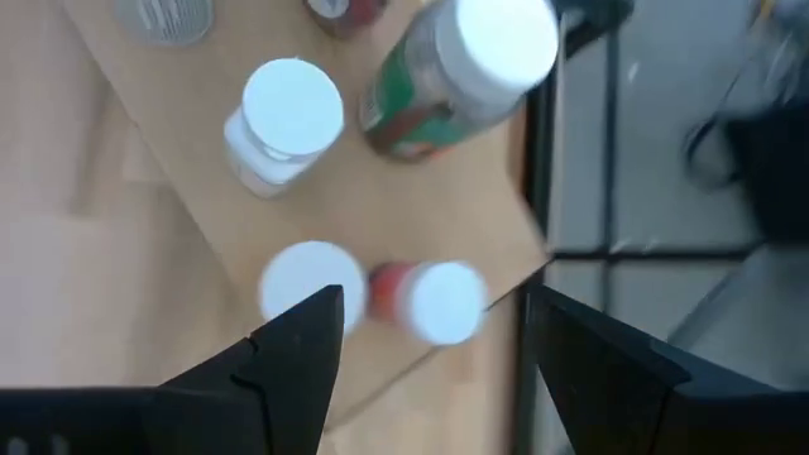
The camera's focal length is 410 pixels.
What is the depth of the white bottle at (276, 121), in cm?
15.4
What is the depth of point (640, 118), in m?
1.670
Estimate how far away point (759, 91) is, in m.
1.992
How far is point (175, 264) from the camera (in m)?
0.255
